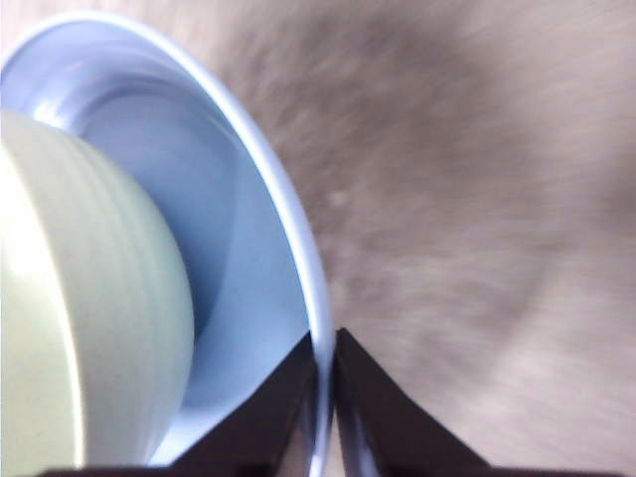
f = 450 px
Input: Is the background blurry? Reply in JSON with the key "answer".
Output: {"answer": "yes"}
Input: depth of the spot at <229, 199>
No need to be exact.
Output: Roughly 164 millimetres.
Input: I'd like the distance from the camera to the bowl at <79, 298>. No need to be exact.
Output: Roughly 106 millimetres.
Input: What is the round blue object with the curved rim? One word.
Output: Bowl
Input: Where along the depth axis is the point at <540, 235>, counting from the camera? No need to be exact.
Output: Roughly 157 millimetres.
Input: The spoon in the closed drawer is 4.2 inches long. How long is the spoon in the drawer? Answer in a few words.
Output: 4.2 inches
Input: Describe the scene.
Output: A close-up view shows part of a blue, bowl-like object with a smooth curved rim, and a pale cream rounded object at the left. Dark gripper fingers appear at the bottom, by the blue rim. The background is a blurry, mottled brownish-grey surface.
